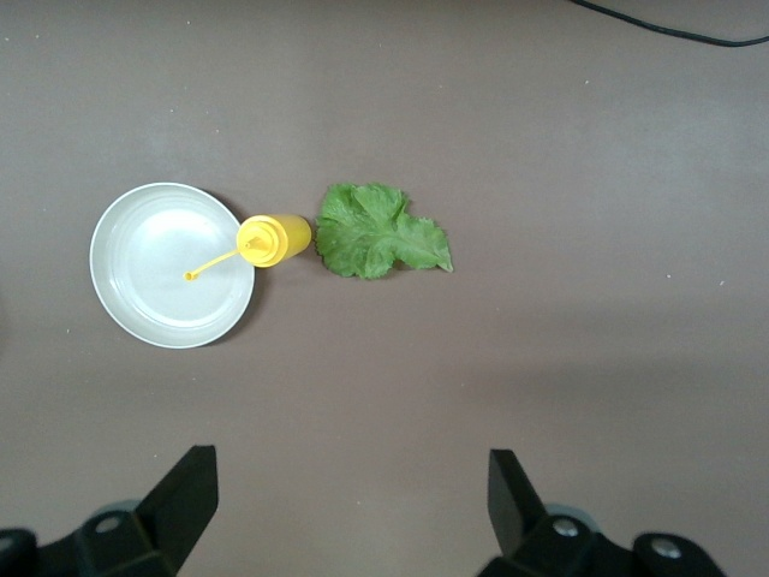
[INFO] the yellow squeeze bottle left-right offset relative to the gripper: left: 0.087 m
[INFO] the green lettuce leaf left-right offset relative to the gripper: right: 0.003 m
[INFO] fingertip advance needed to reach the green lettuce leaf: 0.397 m
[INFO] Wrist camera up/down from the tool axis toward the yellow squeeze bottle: up
